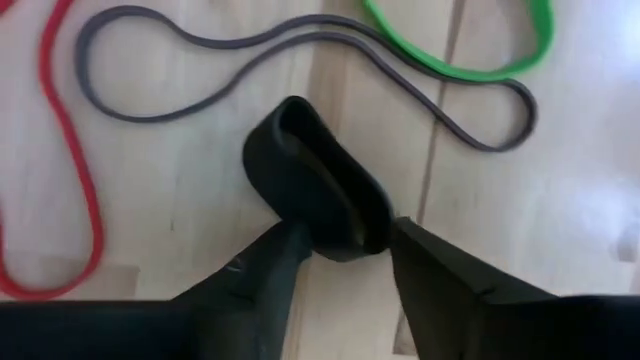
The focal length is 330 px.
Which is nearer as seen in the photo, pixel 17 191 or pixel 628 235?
pixel 17 191

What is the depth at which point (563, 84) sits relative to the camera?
109 millimetres

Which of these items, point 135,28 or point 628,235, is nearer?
point 135,28

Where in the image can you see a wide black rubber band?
(316, 190)

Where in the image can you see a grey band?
(83,60)

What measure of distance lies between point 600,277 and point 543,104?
6.5 cm

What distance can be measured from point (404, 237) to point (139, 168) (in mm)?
80

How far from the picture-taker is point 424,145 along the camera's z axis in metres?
0.105

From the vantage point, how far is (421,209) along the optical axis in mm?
106

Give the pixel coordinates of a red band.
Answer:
(85, 170)

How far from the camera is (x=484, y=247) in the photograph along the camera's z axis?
0.109 meters

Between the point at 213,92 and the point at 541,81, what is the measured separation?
10.7cm

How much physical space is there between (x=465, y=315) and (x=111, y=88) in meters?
0.108

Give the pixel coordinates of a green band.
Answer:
(465, 71)

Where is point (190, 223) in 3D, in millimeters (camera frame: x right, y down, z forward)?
(-39, 14, 99)

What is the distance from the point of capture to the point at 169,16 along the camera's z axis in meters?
0.095

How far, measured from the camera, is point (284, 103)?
0.086m

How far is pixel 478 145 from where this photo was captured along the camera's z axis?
10.6cm

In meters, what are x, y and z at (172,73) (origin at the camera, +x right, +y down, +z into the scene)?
(-0.043, -0.031, 0.096)

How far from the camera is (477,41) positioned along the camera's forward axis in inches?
4.14
